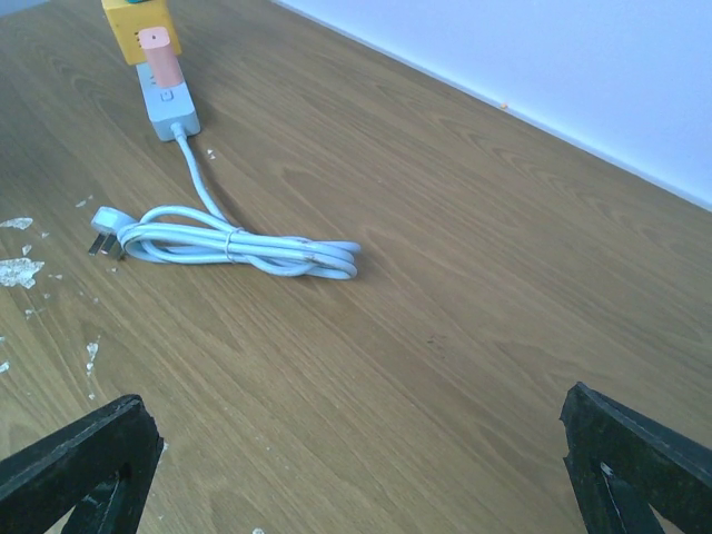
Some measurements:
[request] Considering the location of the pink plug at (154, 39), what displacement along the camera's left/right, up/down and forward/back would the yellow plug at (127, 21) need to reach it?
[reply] right by 3.5 centimetres, down by 2.6 centimetres, back by 1.5 centimetres
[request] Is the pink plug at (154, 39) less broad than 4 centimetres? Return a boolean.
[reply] true
